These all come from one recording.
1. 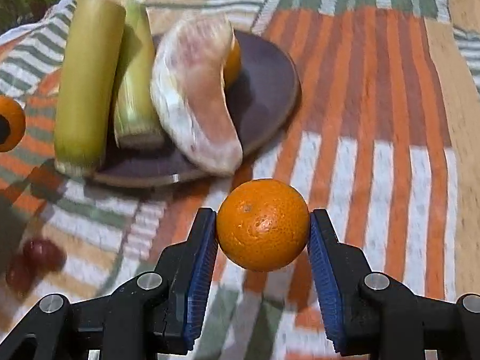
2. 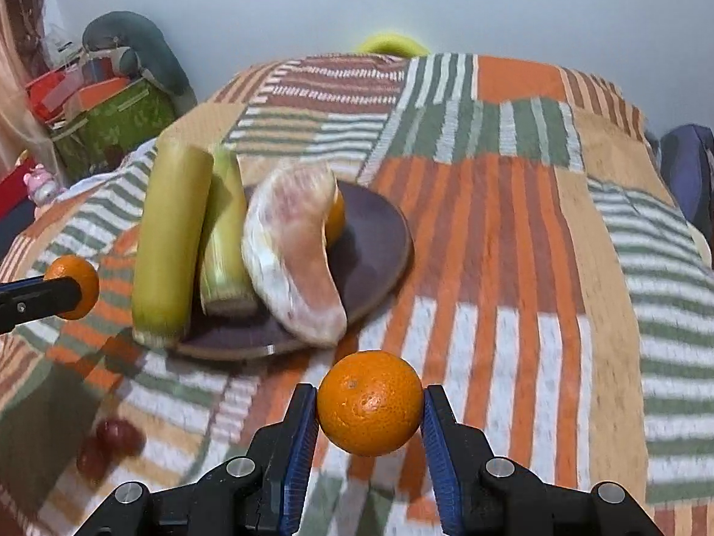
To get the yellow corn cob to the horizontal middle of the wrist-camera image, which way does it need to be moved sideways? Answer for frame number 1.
Right
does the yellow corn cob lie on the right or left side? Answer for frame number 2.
Left
